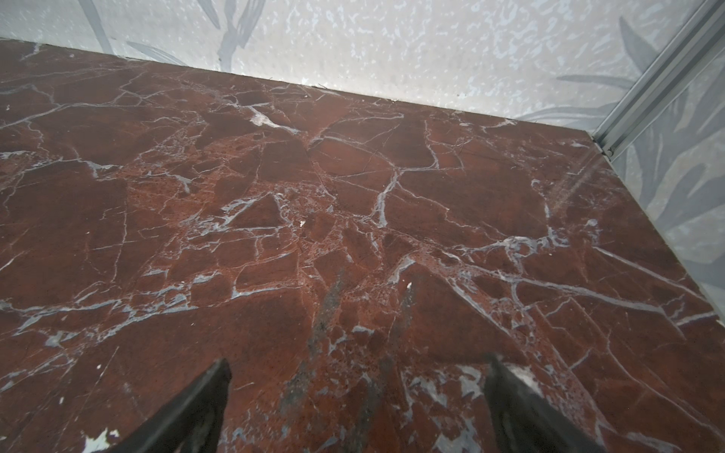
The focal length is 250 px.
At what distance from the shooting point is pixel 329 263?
0.663 feet

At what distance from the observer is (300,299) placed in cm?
18.3

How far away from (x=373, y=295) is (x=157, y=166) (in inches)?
9.49

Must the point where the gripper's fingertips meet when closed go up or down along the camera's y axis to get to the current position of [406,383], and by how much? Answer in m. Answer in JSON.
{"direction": "down", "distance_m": 0.039}

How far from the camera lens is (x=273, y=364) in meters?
0.157

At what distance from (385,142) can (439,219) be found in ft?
0.392

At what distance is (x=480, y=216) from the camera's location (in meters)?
0.245

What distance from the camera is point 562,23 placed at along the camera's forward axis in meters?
0.318

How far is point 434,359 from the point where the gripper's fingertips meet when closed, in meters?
0.094

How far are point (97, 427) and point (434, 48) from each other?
0.471 m

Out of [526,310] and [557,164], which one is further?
[557,164]

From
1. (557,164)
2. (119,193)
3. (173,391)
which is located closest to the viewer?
(173,391)

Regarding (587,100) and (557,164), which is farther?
(587,100)

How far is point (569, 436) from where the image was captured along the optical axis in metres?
0.060

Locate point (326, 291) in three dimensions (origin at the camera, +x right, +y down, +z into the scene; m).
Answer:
(-0.020, 0.043, 0.188)

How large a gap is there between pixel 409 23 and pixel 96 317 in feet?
1.416

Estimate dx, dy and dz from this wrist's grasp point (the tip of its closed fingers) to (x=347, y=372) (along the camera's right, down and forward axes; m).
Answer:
(-0.002, 0.032, 0.063)

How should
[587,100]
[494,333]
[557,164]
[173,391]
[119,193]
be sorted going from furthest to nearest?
[587,100] → [557,164] → [119,193] → [494,333] → [173,391]

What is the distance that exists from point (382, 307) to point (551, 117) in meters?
0.411

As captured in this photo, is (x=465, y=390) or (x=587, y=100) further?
(x=587, y=100)

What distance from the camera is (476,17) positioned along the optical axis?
0.326 meters

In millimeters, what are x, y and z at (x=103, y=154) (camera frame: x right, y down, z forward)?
(-251, -69, 256)

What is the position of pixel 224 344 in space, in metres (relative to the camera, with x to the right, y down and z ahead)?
(-0.081, 0.068, 0.162)

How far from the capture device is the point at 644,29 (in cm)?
30.9

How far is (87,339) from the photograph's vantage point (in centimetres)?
15.7

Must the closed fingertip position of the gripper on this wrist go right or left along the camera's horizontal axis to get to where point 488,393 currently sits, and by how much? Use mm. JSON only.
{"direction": "right", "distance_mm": 50}

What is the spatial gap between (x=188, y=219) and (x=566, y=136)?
46.4 cm
